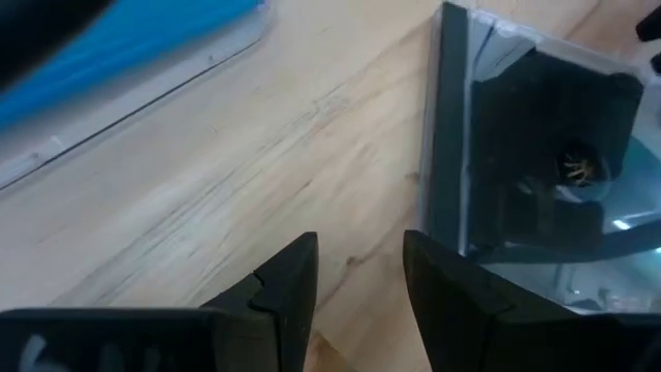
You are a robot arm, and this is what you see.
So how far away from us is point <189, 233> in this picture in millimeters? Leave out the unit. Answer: 107
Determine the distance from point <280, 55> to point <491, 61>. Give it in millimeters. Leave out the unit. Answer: 99
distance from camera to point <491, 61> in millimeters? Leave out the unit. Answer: 157
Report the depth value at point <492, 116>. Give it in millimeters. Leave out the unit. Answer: 147
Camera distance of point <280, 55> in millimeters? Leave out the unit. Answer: 133
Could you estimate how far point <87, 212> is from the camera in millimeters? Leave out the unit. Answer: 102
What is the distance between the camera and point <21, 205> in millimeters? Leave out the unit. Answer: 98
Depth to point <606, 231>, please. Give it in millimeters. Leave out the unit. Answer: 144
